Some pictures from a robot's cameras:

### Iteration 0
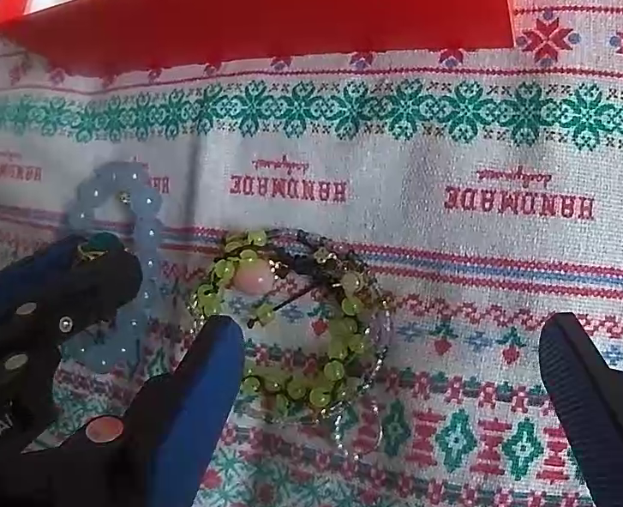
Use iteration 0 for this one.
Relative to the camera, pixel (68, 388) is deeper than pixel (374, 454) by 6 centimetres.

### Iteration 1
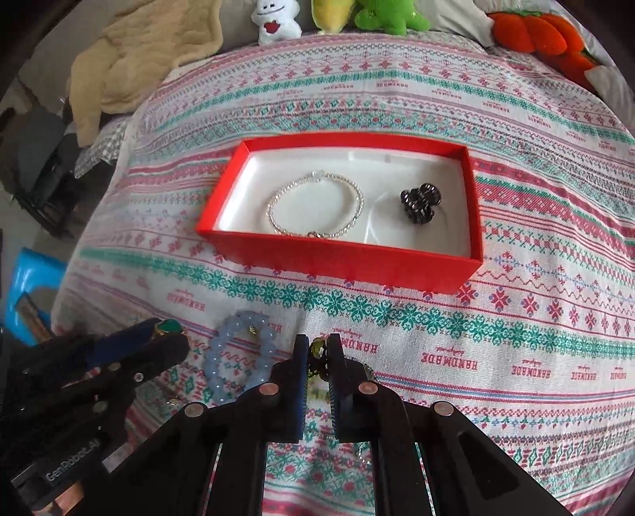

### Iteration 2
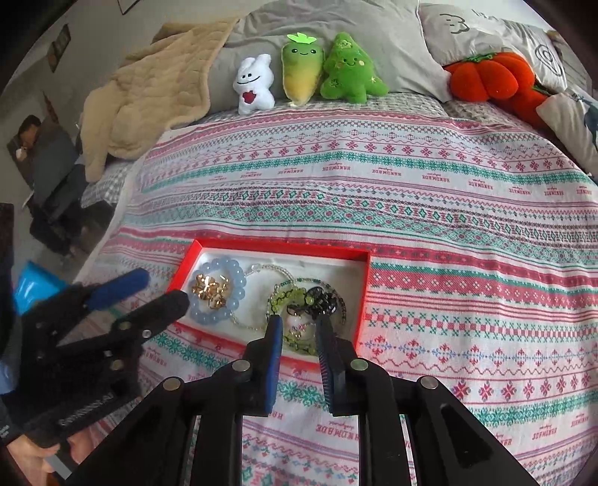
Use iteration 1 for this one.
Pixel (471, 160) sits 17 centimetres from the camera.
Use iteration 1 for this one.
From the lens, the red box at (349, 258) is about 14 centimetres away.
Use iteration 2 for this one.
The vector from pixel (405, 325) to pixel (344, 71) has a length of 54 centimetres.
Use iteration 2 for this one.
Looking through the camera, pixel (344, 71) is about 39 centimetres away.
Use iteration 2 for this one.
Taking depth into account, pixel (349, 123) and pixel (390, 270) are 27 centimetres apart.
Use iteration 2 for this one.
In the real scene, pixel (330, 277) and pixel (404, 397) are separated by 13 centimetres, point to point.
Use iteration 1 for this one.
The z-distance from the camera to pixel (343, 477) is 12 centimetres.
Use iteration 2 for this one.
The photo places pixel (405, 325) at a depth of 18 centimetres.
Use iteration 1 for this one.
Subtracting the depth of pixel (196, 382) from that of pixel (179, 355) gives -5 centimetres.
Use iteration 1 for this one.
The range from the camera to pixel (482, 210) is 17 centimetres.
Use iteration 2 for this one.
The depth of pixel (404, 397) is 6 centimetres.
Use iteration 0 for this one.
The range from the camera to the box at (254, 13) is 14 centimetres.
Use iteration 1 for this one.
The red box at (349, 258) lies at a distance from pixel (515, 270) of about 13 centimetres.
